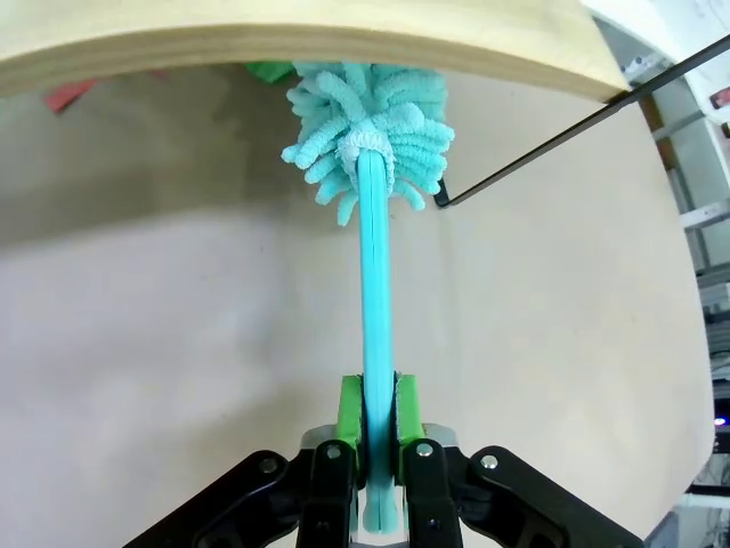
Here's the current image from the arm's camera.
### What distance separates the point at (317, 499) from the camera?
8.6 centimetres

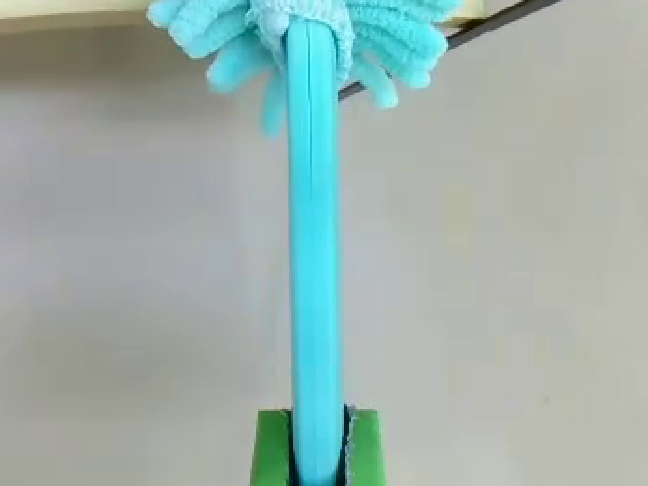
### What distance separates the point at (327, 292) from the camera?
12.8 centimetres

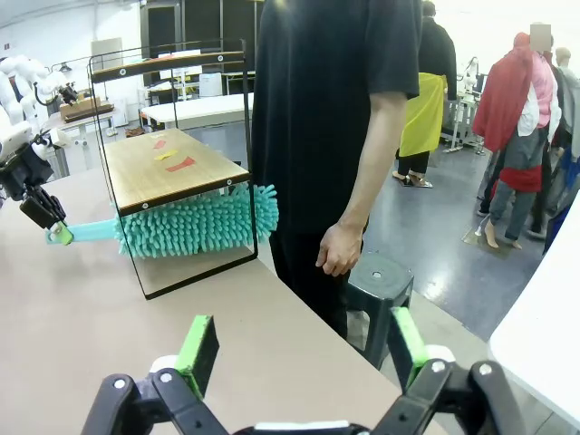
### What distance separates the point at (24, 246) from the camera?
58.9 centimetres

